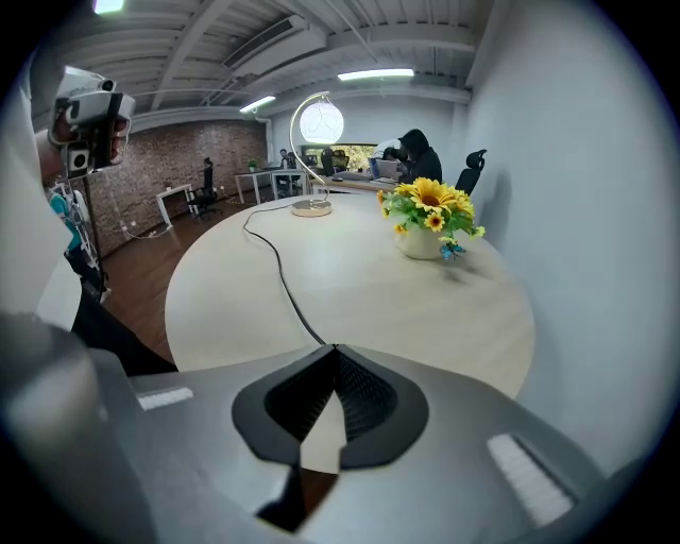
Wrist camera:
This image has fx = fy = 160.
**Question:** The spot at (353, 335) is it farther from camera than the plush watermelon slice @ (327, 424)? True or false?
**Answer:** Not in view.

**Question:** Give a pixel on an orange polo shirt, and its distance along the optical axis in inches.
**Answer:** Not in the image.

**Question:** Give the pixel coordinates of a lit lamp.
**Answer:** (324, 122)

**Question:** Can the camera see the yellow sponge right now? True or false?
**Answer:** False.

